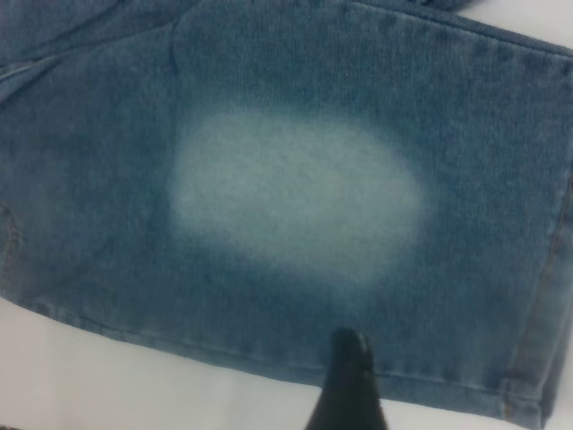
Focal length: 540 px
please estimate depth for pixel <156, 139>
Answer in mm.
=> The camera sees pixel <156, 139> at a depth of 376 millimetres.
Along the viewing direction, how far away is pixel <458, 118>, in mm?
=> Seen from the camera, pixel <458, 118> lies at a depth of 297 millimetres.
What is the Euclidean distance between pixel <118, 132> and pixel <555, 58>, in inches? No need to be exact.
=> As the crow flies, pixel <118, 132> to pixel <555, 58> is 11 inches.
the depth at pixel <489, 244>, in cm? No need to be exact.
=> The camera sees pixel <489, 244> at a depth of 29 centimetres.
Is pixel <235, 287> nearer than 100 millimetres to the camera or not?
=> No
